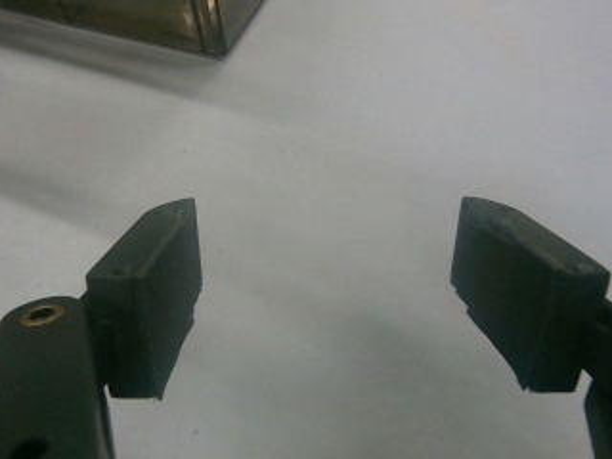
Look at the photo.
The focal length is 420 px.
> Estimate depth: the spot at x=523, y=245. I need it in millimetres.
72
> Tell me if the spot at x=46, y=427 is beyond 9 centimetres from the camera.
Nope
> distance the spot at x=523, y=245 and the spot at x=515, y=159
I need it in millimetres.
113
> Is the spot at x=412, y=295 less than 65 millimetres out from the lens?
Nope
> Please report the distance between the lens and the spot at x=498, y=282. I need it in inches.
3.0
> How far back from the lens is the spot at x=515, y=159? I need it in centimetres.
16.9
